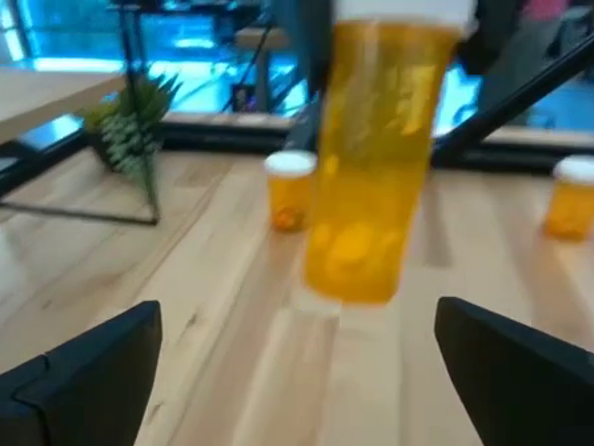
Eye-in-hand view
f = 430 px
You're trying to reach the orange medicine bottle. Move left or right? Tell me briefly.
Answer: Pretty sure it's right.
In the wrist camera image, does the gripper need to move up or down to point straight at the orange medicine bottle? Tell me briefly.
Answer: Up, toward the orange medicine bottle.
